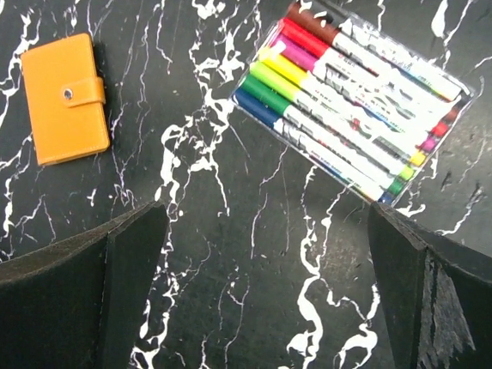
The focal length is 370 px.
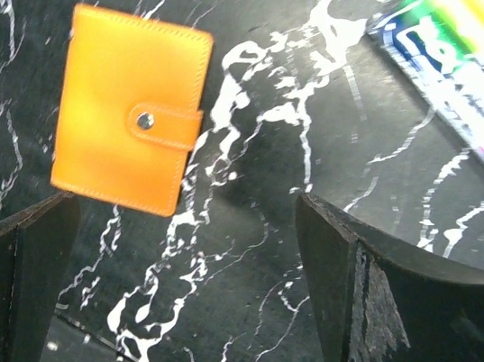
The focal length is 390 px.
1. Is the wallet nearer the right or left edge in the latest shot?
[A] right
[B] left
B
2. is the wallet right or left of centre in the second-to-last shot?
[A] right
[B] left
B
